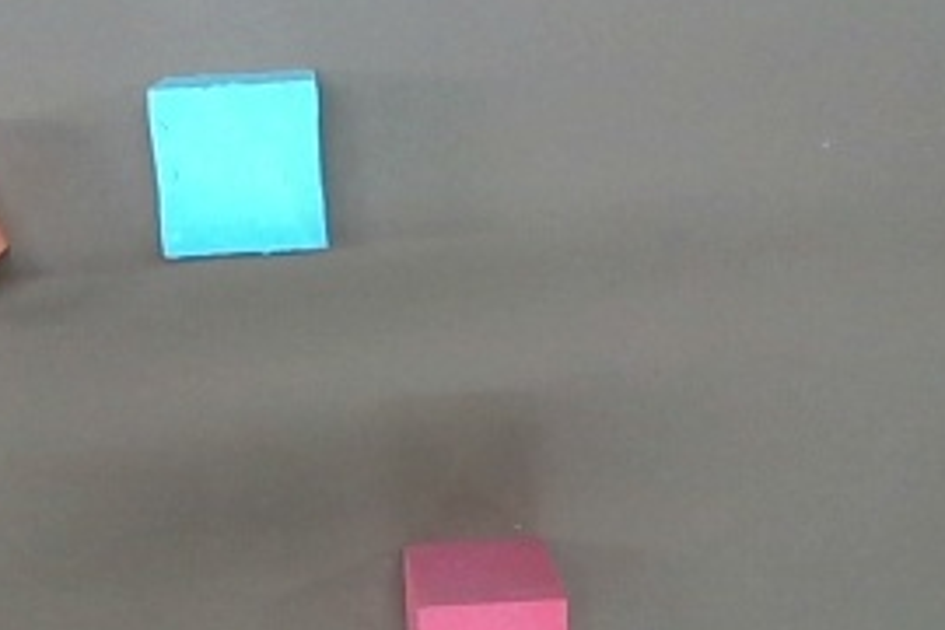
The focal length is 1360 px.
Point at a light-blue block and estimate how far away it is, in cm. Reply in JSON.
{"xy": [232, 134], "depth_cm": 47.6}
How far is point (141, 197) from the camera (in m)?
0.537
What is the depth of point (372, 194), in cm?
54.3
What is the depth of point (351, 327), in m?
0.554
